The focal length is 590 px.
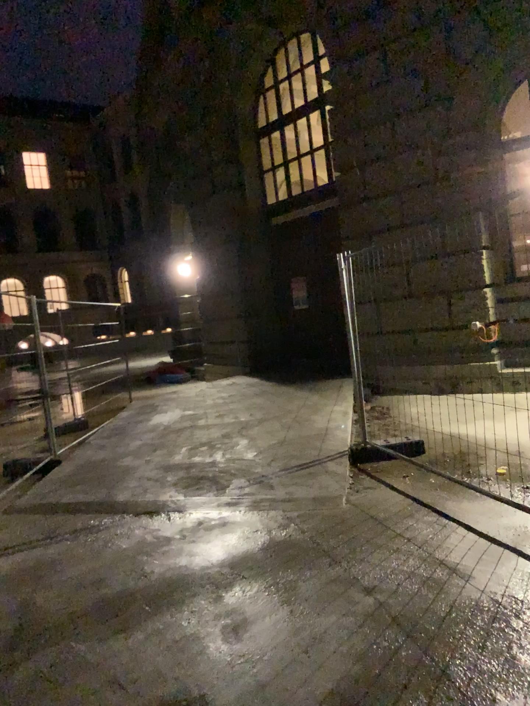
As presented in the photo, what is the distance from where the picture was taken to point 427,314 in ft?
13.9

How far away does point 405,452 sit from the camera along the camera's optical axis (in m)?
4.58

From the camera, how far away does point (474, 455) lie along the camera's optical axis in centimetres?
390

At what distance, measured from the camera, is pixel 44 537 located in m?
4.20

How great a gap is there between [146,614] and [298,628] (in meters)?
0.78

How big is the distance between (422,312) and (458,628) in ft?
7.63

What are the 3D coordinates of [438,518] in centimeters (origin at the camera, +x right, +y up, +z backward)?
(112, -111, -378)

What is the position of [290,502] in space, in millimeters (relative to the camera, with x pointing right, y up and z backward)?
(195, -1171, -4398)

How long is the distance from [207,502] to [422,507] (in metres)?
1.63

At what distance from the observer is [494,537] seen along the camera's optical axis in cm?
339

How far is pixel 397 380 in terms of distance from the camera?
15.7ft

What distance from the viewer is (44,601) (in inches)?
125

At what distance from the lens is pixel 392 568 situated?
312 cm

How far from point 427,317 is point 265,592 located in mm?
2243

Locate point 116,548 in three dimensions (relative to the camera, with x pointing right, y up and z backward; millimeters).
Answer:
(-963, -1327, -3836)

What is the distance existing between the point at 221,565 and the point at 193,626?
0.65 metres

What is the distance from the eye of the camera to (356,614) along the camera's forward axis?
8.79ft
